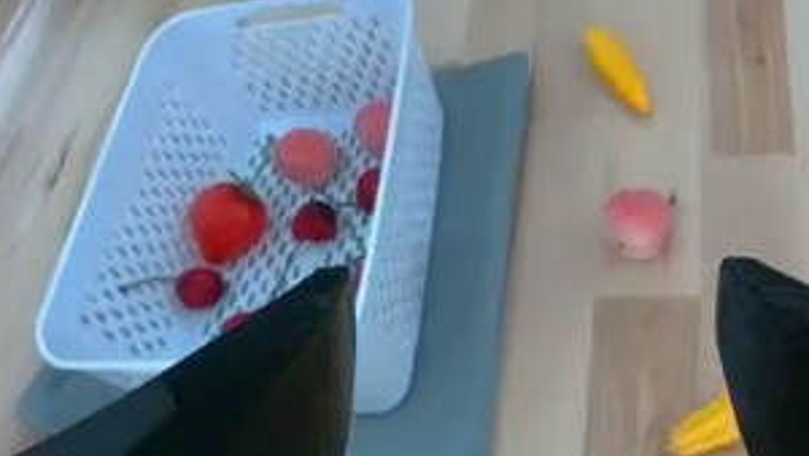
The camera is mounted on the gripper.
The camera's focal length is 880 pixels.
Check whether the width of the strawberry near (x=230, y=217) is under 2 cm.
no

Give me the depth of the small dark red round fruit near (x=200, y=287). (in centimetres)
about 44 cm

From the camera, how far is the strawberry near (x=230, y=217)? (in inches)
about 17 in

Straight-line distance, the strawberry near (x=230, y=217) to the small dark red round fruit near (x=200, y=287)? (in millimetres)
about 38 mm

